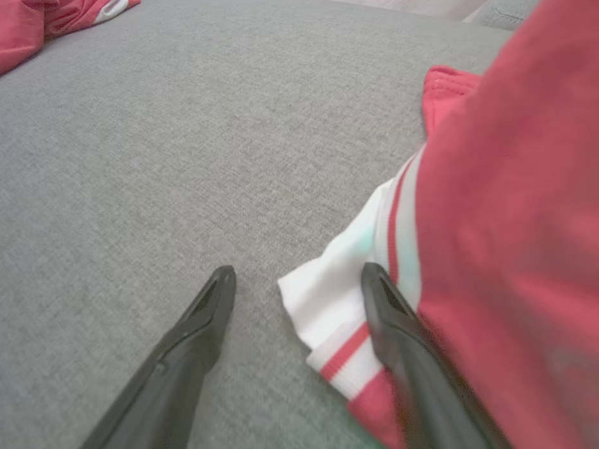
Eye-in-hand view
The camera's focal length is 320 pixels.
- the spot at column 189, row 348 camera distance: 7.0cm
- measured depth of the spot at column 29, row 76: 23.3cm
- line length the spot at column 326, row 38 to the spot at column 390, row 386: 21.6cm
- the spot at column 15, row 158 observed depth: 16.5cm
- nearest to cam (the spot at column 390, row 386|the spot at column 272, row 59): the spot at column 390, row 386
